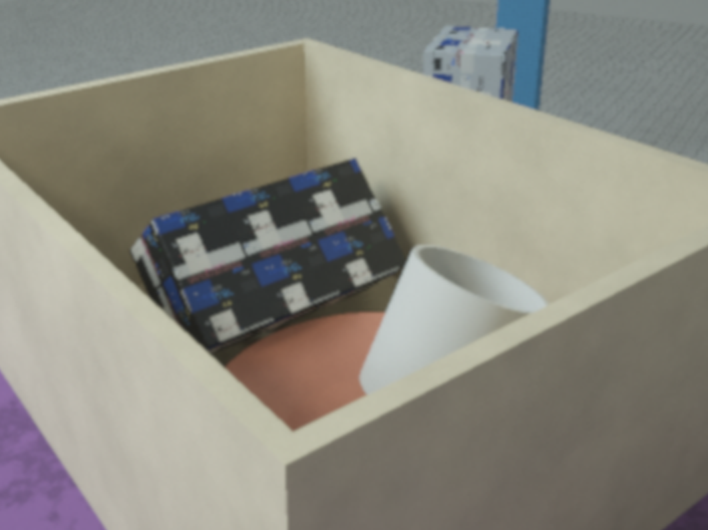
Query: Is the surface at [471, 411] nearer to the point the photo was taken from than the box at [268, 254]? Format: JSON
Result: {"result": true}
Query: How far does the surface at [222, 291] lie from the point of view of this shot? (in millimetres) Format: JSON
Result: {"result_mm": 531}
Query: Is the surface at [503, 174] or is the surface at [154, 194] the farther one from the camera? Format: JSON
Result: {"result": "surface at [154, 194]"}
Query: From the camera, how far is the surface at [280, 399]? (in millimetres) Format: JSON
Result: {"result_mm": 526}
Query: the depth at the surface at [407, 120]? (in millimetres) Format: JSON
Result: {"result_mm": 601}
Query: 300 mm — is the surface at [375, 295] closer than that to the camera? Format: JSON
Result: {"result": false}
